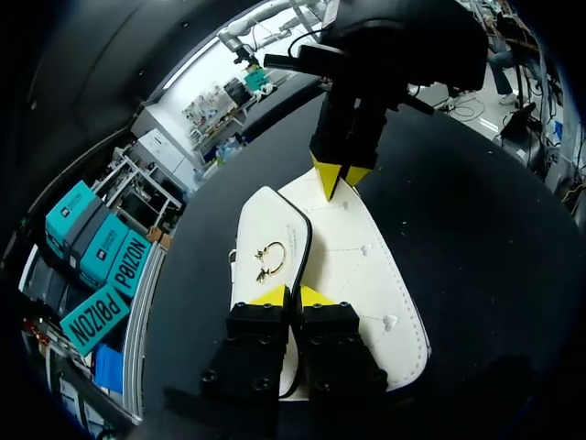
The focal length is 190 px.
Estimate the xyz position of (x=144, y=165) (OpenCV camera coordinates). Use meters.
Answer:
(-3.395, -1.216, 3.361)

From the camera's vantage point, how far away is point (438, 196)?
0.140 meters

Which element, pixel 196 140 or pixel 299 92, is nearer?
pixel 299 92

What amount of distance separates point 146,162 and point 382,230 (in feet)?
15.948

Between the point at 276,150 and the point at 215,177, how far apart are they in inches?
13.01

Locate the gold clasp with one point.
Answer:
(269, 259)

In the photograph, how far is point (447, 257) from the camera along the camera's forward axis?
109 mm

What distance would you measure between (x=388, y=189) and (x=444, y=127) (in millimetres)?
132

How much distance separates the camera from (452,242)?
111mm

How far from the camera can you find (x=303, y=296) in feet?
0.336

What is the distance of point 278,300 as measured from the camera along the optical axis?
99 millimetres

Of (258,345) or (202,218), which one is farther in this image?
(202,218)

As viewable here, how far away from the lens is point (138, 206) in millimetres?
2793

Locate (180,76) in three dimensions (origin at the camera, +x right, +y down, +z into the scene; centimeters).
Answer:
(-302.3, -384.2, 352.5)

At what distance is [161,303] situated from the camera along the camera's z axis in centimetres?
34.1

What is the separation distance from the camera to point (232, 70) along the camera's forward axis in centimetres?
372.5

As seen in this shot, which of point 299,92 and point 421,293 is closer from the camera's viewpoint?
point 421,293

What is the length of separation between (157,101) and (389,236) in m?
6.398
